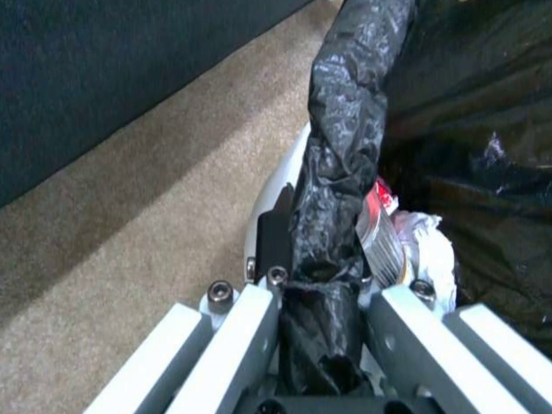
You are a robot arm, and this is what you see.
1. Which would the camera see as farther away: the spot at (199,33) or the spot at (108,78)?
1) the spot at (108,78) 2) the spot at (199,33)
2)
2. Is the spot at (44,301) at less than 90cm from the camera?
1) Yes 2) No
1)
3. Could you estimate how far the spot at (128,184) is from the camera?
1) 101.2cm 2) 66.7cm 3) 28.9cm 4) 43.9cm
4)
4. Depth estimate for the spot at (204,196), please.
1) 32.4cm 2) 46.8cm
2)
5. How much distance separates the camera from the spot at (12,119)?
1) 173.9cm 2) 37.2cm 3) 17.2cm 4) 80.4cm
3)
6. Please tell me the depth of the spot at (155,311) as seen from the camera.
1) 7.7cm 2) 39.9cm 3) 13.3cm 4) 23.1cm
2)
